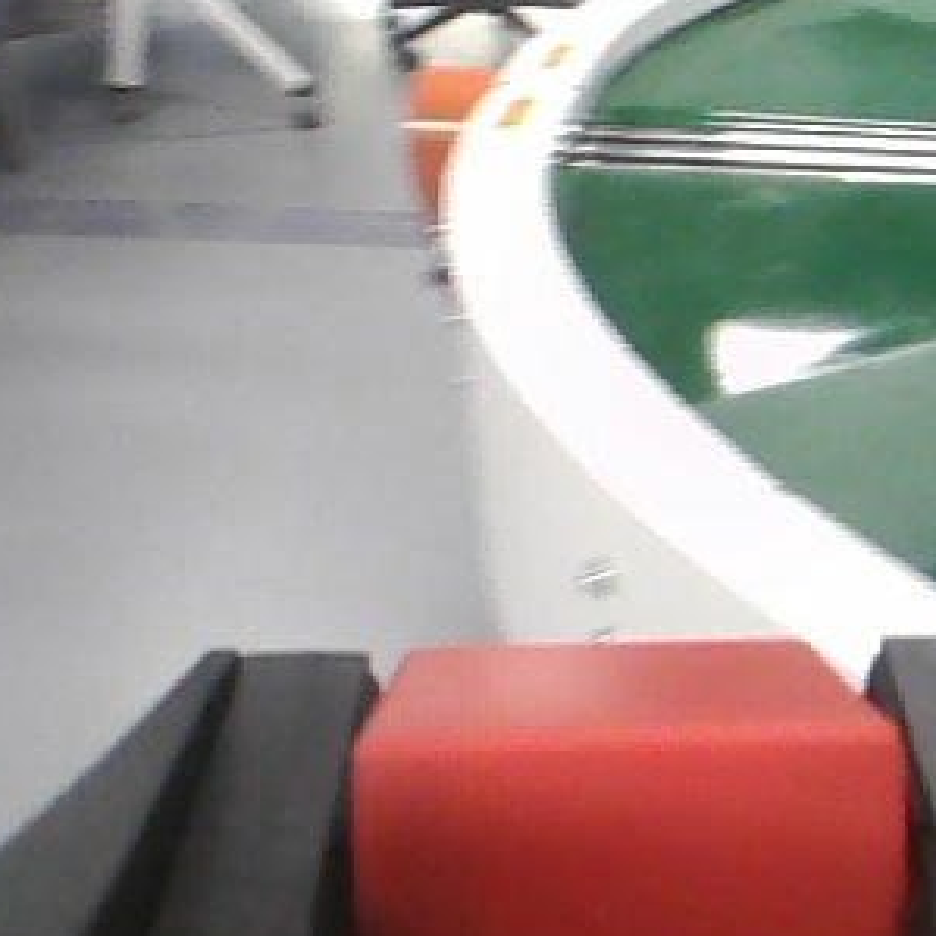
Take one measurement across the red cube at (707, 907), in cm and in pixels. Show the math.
True span: about 3.4 cm
Edges: (355, 907), (906, 907)
Span in the image = 906 - 355 = 551 px
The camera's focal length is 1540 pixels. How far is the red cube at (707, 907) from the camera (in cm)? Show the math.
Depth = focal length * true span / span in the image = 1540 * 3.4 / 551 = 9.5 cm
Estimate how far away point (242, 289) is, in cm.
287.7
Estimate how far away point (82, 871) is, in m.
0.086
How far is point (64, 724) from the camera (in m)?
1.792
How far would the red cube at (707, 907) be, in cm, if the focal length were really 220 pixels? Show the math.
Depth = focal length * true span / span in the image = 220 * 3.4 / 551 = 1.4 cm
